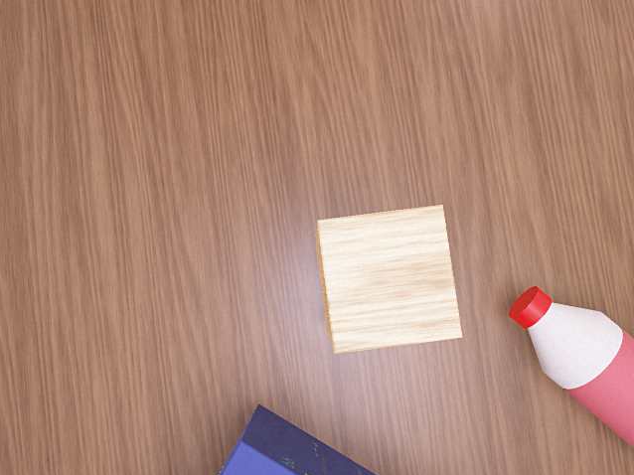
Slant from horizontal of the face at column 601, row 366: 12°
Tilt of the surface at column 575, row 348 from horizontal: 34°
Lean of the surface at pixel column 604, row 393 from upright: 53°
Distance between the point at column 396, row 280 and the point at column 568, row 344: 19.2 centimetres
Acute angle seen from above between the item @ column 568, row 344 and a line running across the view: 40°
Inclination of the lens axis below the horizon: 85°
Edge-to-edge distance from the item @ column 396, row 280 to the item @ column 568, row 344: 7.6 centimetres
